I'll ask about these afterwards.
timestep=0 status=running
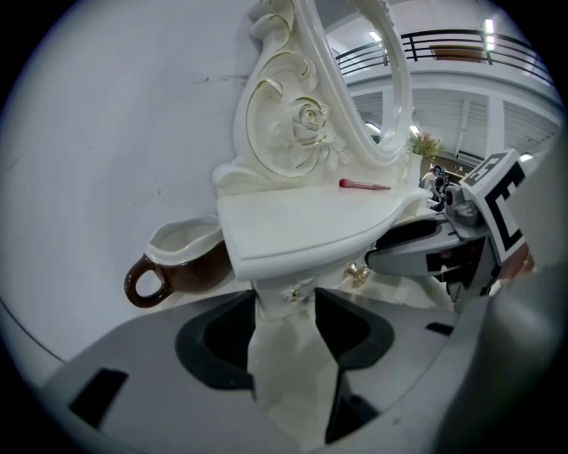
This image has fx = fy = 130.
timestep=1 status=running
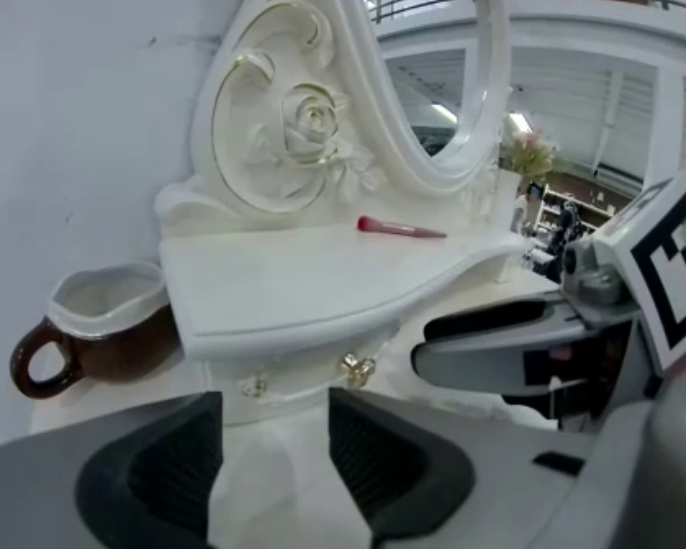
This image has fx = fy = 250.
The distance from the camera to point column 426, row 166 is 325 mm.
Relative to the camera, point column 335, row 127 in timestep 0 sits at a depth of 188 mm.
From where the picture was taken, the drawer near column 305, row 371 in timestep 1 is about 140 mm away.
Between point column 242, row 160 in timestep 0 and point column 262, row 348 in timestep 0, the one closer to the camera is point column 262, row 348 in timestep 0.
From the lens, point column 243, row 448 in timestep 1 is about 123 mm away.
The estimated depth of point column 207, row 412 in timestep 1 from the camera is 71 mm.
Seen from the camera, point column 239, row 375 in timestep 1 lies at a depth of 122 mm.
